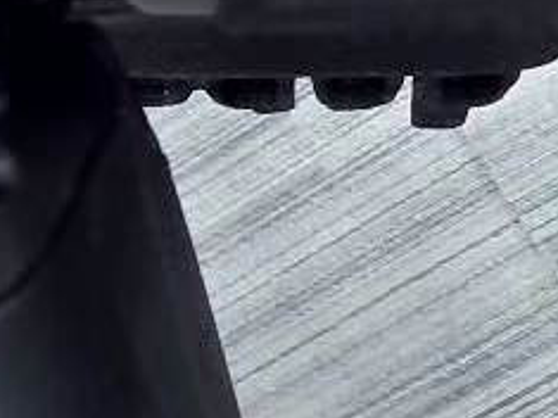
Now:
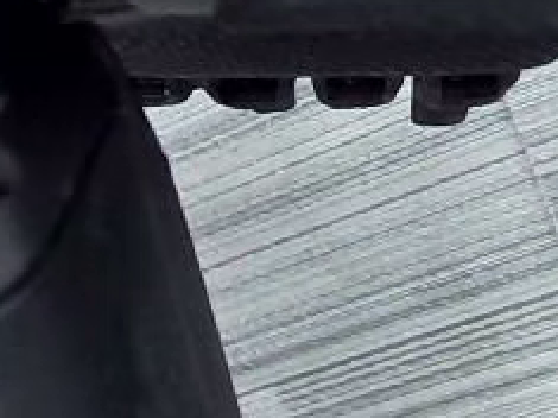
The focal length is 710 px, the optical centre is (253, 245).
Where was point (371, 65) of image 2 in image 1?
on the gripper
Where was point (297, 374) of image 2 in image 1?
out of view
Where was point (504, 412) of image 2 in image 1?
out of view
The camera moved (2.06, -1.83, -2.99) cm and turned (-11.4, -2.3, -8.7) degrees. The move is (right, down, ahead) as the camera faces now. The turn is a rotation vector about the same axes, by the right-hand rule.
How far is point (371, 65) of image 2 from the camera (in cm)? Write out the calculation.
In image 1: it moves with the camera, so can't triangulate
Depth ≈ 7.4 cm
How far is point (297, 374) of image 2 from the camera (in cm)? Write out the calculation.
In image 1: out of view, so can't triangulate
Depth ≈ 56.7 cm
